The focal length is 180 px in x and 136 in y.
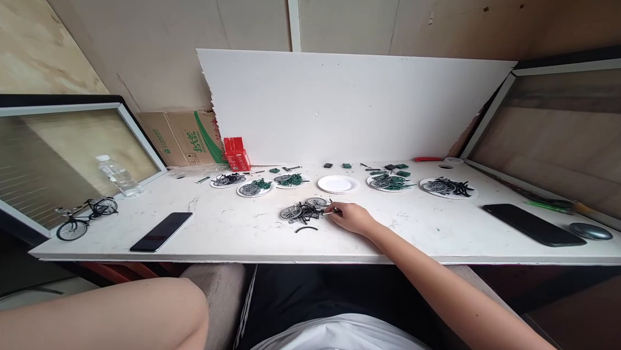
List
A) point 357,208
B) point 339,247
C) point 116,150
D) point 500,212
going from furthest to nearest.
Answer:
point 116,150 → point 500,212 → point 357,208 → point 339,247

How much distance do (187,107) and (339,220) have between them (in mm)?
838

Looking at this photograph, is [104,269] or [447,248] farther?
[104,269]

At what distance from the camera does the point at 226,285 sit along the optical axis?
0.421 metres

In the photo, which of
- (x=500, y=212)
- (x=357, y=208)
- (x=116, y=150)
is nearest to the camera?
(x=357, y=208)

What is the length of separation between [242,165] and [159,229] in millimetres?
460

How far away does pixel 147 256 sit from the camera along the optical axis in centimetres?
40.5

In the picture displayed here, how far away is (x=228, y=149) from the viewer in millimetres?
785

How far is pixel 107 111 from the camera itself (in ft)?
2.149

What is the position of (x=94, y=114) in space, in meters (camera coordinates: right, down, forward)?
(-0.860, -0.322, 0.627)

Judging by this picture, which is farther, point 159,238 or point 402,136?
point 402,136

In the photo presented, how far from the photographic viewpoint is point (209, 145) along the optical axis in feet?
2.672

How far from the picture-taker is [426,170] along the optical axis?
797 mm

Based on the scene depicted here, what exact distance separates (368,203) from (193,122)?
83.9cm

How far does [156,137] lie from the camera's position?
0.812m

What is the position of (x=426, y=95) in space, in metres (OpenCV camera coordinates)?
(0.422, -0.386, 0.696)

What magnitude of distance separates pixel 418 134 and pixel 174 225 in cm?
102.8

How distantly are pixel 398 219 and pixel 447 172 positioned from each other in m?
0.449

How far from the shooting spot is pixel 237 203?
0.586 metres

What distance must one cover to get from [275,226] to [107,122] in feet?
2.997

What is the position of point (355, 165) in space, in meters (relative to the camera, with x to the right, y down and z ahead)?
(0.205, -0.056, 0.860)

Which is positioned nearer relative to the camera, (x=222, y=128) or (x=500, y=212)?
(x=500, y=212)

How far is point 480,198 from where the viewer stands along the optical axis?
594mm
